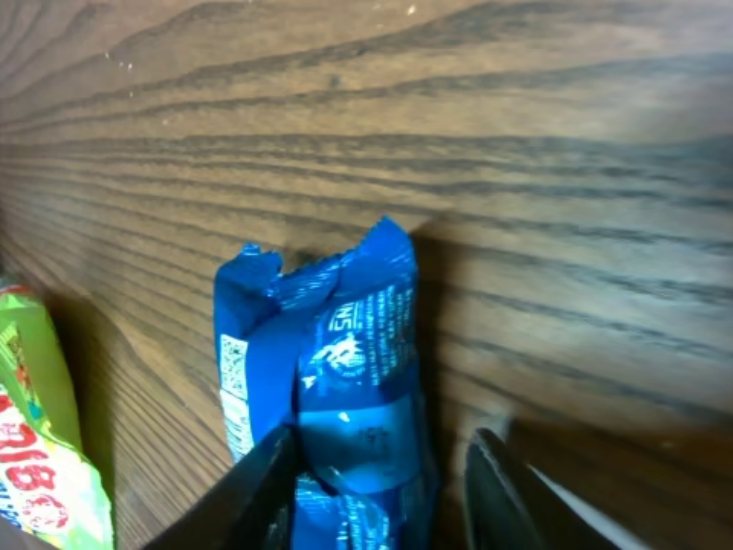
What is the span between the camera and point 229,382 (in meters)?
0.10

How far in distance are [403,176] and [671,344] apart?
0.205 ft

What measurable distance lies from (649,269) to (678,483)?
0.04 meters

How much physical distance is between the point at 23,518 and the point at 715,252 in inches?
11.91

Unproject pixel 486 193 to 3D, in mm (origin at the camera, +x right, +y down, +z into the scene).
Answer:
(24, -17, 100)

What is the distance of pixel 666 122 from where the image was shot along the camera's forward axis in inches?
3.09

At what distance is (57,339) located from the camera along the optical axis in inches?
8.92

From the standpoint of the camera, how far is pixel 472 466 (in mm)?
89

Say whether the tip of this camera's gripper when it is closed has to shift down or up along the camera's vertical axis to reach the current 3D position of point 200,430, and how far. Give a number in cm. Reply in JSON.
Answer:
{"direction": "down", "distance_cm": 2.0}

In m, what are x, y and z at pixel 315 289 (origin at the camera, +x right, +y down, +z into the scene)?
(-0.010, 0.003, 0.099)

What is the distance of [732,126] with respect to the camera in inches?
2.88

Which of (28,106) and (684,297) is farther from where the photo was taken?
(28,106)

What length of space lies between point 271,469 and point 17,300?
213 millimetres

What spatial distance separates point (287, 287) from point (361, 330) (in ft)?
0.07

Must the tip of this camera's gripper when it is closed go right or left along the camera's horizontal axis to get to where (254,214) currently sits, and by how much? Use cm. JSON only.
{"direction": "left", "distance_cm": 3.5}

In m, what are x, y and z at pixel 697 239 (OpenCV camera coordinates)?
(0.053, -0.006, 0.077)

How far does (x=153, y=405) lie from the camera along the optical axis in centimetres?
19.5

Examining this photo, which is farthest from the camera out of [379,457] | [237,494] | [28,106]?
[28,106]

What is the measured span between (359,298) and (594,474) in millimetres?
55

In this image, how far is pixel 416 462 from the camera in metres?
0.09

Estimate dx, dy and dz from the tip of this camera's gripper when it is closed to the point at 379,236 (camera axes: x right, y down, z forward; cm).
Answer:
(0.0, -4.2, 0.1)

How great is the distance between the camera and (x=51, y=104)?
0.766 feet

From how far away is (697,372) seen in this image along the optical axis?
0.08 m

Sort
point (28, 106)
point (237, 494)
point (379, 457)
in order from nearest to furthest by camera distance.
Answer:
1. point (237, 494)
2. point (379, 457)
3. point (28, 106)

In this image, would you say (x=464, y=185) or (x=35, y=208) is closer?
(x=464, y=185)

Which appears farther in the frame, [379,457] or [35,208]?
[35,208]

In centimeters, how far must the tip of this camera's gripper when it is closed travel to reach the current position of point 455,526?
3.3
